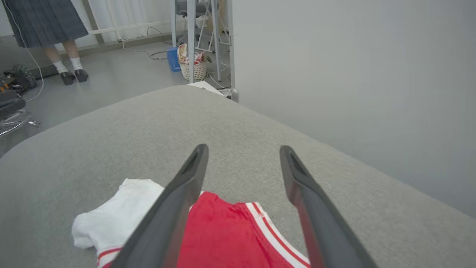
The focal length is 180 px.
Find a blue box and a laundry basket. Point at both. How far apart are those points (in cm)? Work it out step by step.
Blue box: pixel (174, 65), depth ≈ 172.8 cm
Laundry basket: pixel (199, 67), depth ≈ 147.9 cm
Gap across the image ≈ 30.8 cm
Depth gap = 172.8 - 147.9 = 24.9 cm
Total distance = √(gap across the image² + depth gap²) = √(30.8² + 24.9²) = 39.6 cm
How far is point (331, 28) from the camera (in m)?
0.42
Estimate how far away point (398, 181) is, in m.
0.28
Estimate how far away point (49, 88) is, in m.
1.57
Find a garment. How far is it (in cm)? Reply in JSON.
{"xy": [48, 21], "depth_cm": 125.8}
